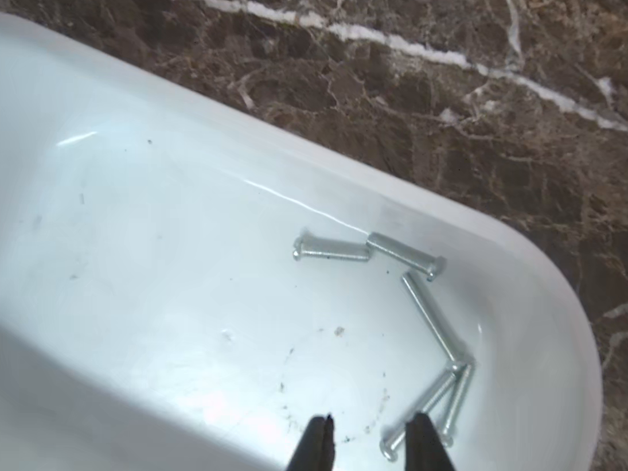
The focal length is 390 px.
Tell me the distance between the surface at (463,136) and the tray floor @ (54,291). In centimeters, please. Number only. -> 20
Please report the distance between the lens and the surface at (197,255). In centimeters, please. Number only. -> 18
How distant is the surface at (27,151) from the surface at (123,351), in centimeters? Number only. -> 9
